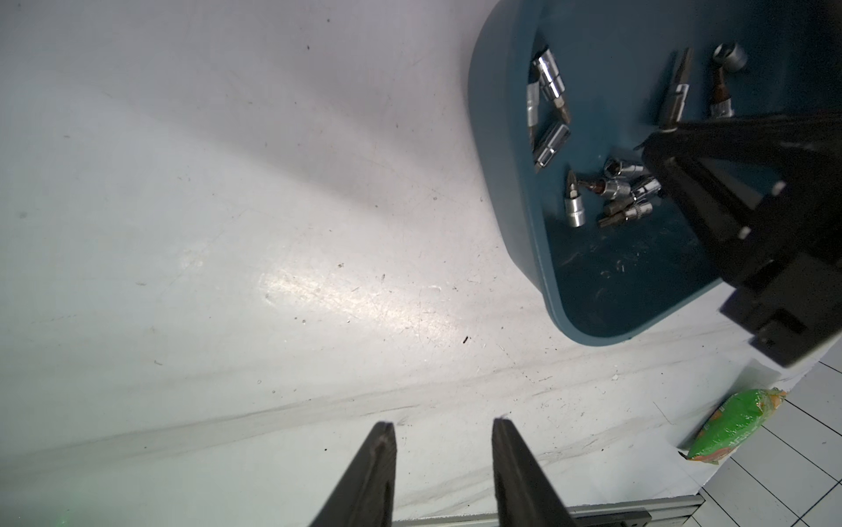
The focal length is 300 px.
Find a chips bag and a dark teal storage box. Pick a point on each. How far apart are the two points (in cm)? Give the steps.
Chips bag: at (743, 412), depth ≈ 41.4 cm
Dark teal storage box: at (612, 279), depth ≈ 18.5 cm
Offset across the image ≈ 38.0 cm
Depth offset = 41.4 - 18.5 = 22.9 cm
Distance = √(offset across the image² + depth offset²) = √(38.0² + 22.9²) = 44.4 cm
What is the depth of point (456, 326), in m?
0.205
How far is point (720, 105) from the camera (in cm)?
18.6
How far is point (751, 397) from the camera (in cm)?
41.0
